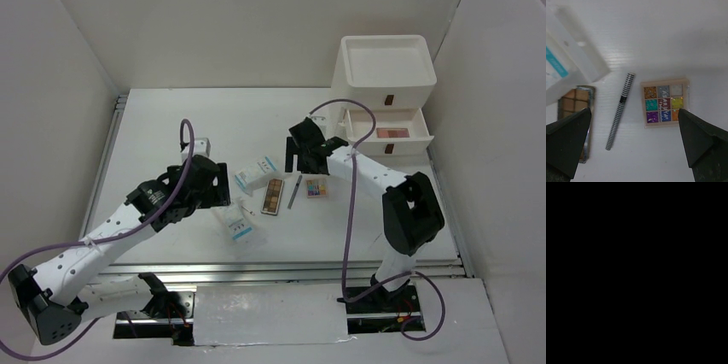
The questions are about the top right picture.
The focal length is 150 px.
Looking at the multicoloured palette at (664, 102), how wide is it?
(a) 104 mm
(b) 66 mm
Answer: b
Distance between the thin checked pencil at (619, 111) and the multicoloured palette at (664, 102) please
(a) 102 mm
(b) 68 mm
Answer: b
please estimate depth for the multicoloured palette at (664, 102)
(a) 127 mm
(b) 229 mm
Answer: b
